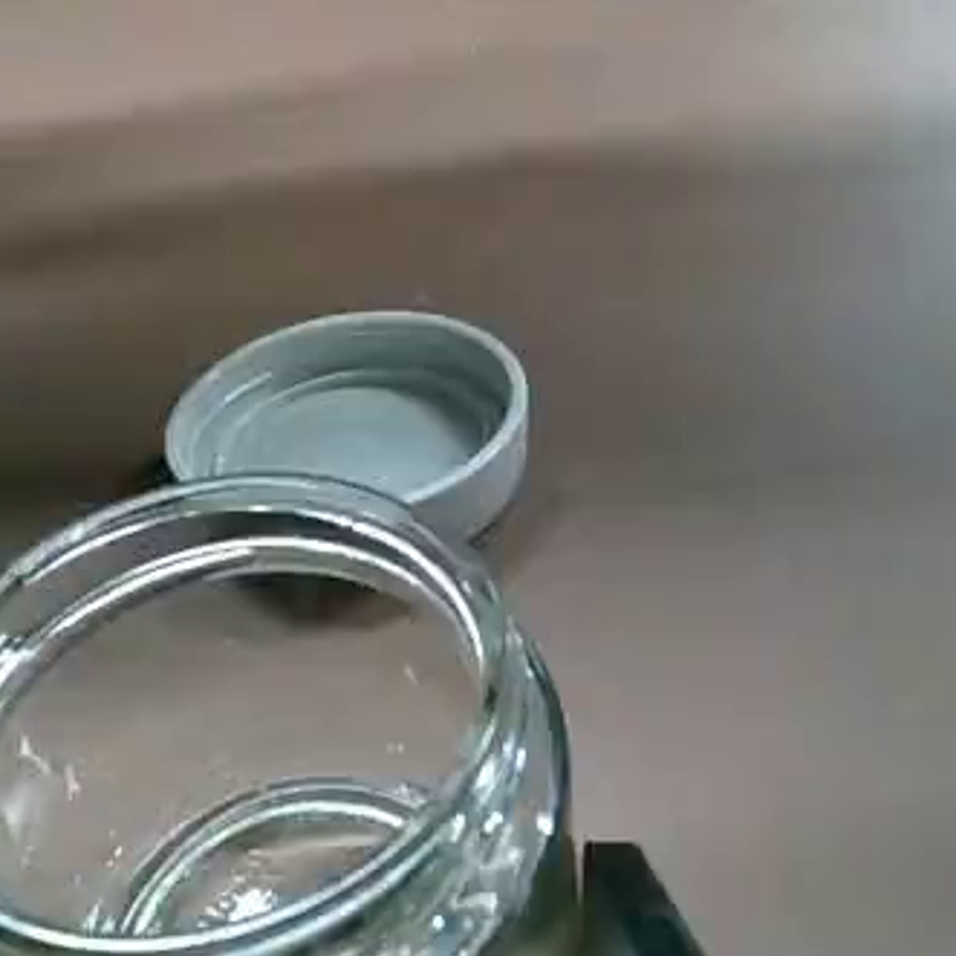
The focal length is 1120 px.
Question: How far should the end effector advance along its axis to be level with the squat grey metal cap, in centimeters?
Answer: 13.2 cm.

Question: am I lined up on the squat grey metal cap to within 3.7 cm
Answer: Nope.

